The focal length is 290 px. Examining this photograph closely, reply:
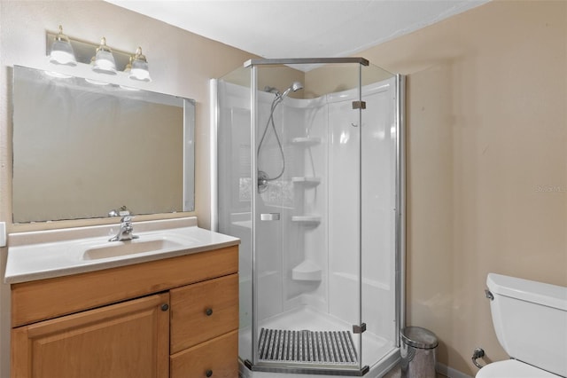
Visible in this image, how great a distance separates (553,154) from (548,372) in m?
1.02

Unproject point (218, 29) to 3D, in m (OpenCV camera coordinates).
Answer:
(-0.44, -1.07, 1.98)

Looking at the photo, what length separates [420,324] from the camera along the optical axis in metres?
2.01

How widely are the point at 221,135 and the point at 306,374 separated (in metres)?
1.60

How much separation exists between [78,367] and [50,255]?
475 mm

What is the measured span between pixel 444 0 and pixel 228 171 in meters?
1.65

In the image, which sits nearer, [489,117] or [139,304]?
[139,304]

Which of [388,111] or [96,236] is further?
[388,111]

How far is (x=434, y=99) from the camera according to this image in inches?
75.1

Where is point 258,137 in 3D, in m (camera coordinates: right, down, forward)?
(-0.16, -0.32, 1.83)

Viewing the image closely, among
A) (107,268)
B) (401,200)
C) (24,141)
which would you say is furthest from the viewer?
(401,200)

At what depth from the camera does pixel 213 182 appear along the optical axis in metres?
2.08

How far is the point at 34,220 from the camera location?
145 centimetres

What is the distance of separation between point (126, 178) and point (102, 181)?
4.9 inches

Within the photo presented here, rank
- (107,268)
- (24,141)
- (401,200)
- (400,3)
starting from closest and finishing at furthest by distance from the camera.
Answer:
(107,268)
(24,141)
(400,3)
(401,200)

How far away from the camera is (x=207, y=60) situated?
2082mm

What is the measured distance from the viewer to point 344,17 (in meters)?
1.86

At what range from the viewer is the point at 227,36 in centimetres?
208

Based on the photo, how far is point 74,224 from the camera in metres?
1.56

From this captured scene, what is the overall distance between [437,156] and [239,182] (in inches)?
50.8

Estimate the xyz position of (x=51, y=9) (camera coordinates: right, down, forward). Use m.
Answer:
(-1.18, -0.91, 1.49)

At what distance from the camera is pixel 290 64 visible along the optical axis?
1.76 metres
